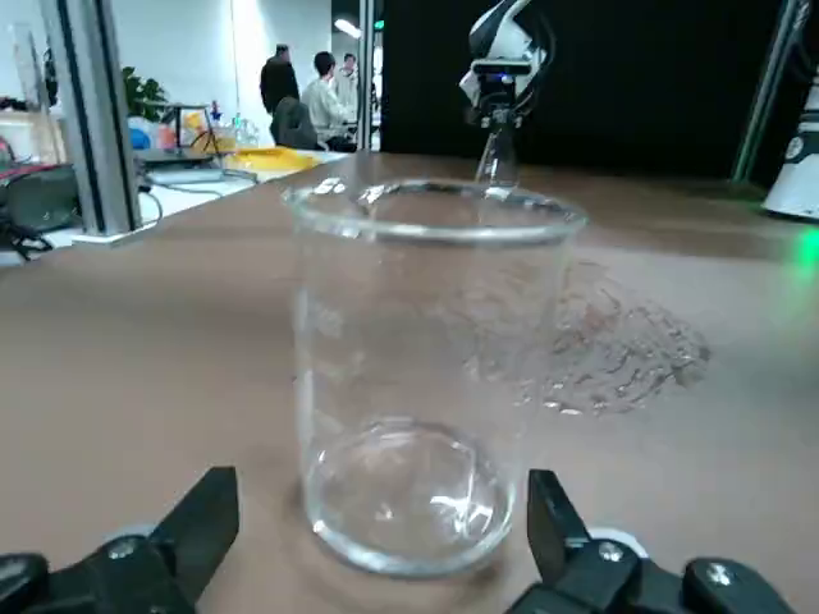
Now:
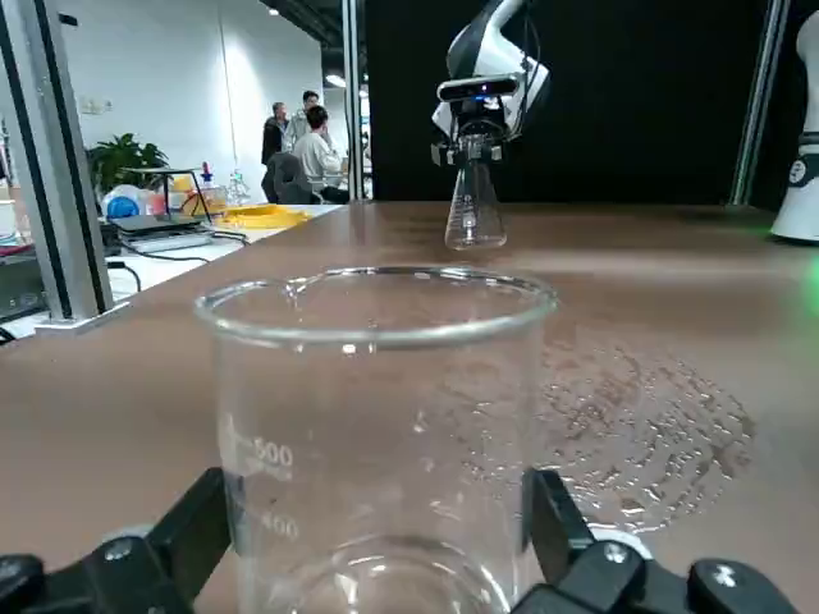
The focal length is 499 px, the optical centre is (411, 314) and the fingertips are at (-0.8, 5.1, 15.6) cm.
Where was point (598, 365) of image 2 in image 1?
[584, 301]
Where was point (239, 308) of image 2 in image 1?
[321, 203]
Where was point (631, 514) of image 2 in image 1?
[597, 406]
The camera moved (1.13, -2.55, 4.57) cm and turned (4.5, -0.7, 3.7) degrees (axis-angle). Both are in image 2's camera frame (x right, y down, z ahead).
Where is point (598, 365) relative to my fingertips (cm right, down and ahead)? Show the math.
In image 1: (584, 301)
Lens distortion: small
Without the rotation = (584, 301) rotated by (-4.5, 0.7, -3.7) degrees = (591, 329)
Parallax in y = 329 - 365 = -36 px
Pixels from centre = 329 - 314 = 15 px
Depth = (focal length × move down - pixels from centre × move ahead) / parallax = (499 × (-2.55) - 15 × 4.57) / (-36) = (-1272.45 - 68.55) / (-36) = -1341 / (-36) = 37.2 cm
Right of the camera = (x - centre x) × depth / focal length = (598 - 411) × 37.2 / 499 = 13.9 cm
Down from the camera = (y - centre y) × depth / focal length = (365 - 314) × 37.2 / 499 = 3.8 cm
Offset = (right, down, depth) - fingertips = (13.9, 3.8, 37.2) - (-0.8, 5.1, 15.6) = (14.7, -1.3, 21.6) cm
Is that point where the fingertips would close? no
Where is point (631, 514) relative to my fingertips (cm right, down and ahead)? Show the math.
In image 1: (597, 406)
Lens distortion: small
Without the rotation = (597, 406) rotated by (-4.5, 0.7, -3.7) degrees = (614, 435)
Parallax in y = 435 - 514 = -79 px
Pixels from centre = 435 - 314 = 121 px
Depth = (focal length × move down - pixels from centre × move ahead) / parallax = (499 × (-2.55) - 121 × 4.57) / (-79) = (-1272.45 - 552.97) / (-79) = -1825.42 / (-79) = 23.1 cm
Right of the camera ≈ 10.3 cm
Down from the camera ≈ 9.4 cm
Offset = (right, down, depth) - fingertips = (10.3, 9.4, 23.1) - (-0.8, 5.1, 15.6) = (11.1, 4.3, 7.5) cm
Is that point where the fingertips would close? no
